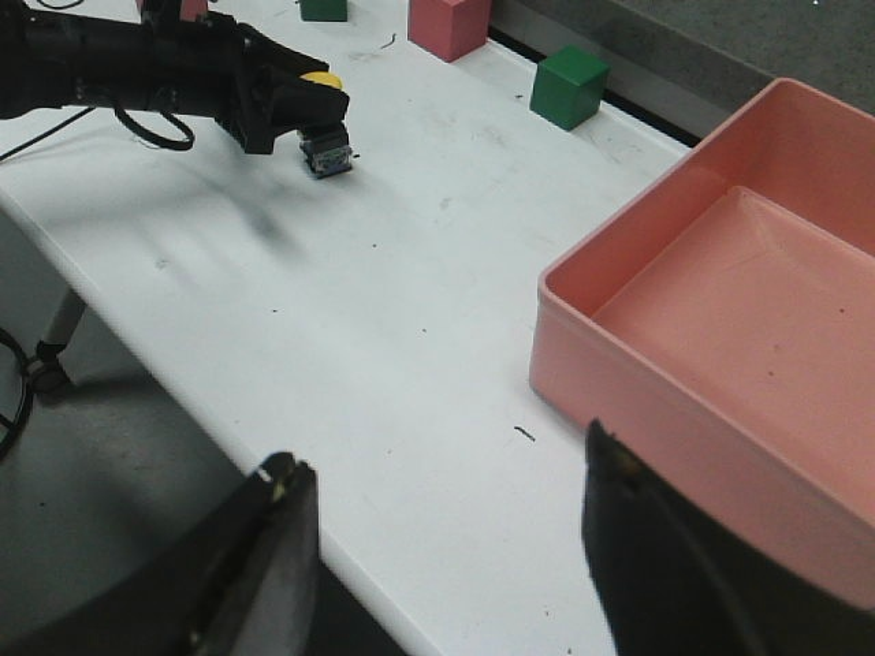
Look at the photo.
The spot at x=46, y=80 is 13 centimetres above the work surface.
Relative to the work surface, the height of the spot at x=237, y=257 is 0 centimetres.
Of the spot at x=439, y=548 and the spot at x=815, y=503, the spot at x=815, y=503 is higher.
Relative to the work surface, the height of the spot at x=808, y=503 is 9 centimetres.
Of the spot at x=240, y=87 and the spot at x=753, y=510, the spot at x=240, y=87 is higher.
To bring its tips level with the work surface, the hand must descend 27 centimetres.
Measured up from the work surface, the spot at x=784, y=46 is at 10 centimetres.
